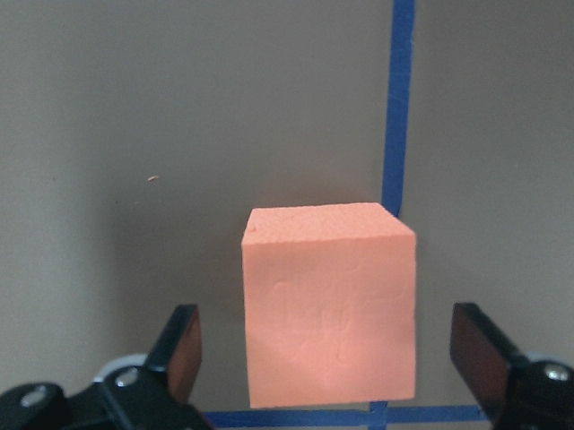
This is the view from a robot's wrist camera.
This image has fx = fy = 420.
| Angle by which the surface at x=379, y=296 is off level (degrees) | 2° |
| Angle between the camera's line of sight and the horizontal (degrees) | 78° |
